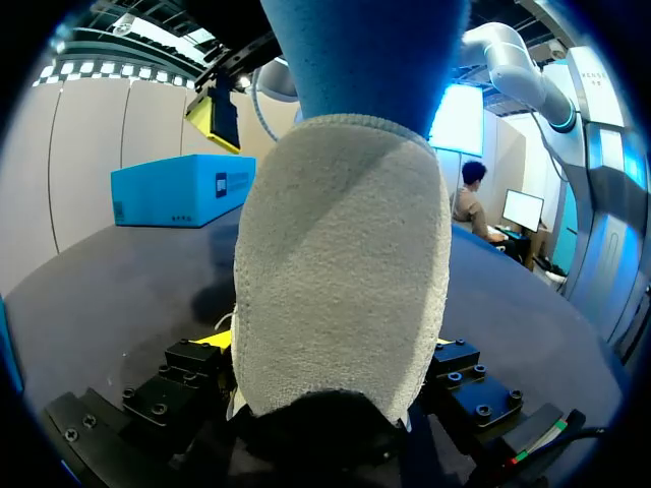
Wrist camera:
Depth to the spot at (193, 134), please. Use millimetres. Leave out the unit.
1846
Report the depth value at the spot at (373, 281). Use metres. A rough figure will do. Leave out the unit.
0.05
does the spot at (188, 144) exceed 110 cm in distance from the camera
yes
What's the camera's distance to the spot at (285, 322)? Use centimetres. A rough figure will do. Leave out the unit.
5
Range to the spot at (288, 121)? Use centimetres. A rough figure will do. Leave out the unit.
212
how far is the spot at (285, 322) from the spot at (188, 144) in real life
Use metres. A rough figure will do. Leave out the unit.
2.62
